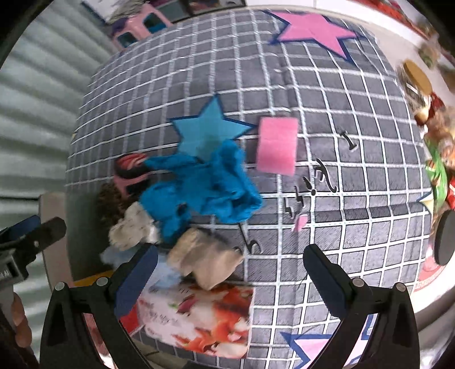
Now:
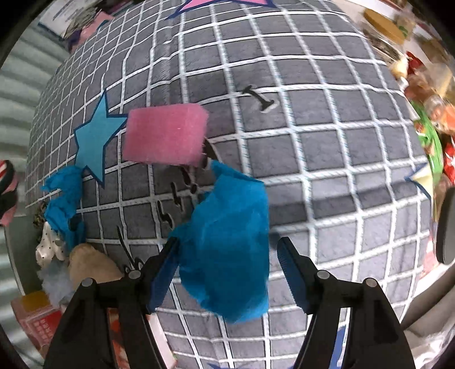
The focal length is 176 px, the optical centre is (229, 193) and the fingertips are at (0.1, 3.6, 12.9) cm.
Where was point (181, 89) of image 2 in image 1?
[301, 120]
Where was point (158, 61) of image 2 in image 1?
[276, 87]
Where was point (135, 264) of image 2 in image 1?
[249, 245]
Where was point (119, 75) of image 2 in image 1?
[233, 85]
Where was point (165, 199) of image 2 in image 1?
[290, 196]
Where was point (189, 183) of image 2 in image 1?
[310, 188]
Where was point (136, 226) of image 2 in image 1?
[258, 214]
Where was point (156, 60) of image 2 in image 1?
[272, 84]
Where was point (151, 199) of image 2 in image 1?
[278, 195]
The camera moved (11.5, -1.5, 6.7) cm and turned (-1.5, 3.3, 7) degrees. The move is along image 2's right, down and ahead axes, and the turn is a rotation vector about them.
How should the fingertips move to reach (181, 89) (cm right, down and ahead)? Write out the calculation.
Match in image 1: (301, 120)
Lens distortion: too large to triangulate
Depth by eye ≈ 14.0 cm
Right of the camera ≈ -4.5 cm
Down from the camera ≈ -9.8 cm
Offset = (right, down, depth) - fingertips = (-4.5, -9.8, 14.0) - (0.1, 3.6, 12.9) = (-4.6, -13.4, 1.1) cm
Would the fingertips close on that exact spot? no
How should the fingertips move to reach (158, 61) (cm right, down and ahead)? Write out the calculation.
Match in image 1: (276, 87)
Lens distortion: too large to triangulate
Depth by eye ≈ 14.6 cm
Right of the camera ≈ -8.1 cm
Down from the camera ≈ -15.2 cm
Offset = (right, down, depth) - fingertips = (-8.1, -15.2, 14.6) - (0.1, 3.6, 12.9) = (-8.2, -18.8, 1.7) cm
Would the fingertips close on that exact spot? no
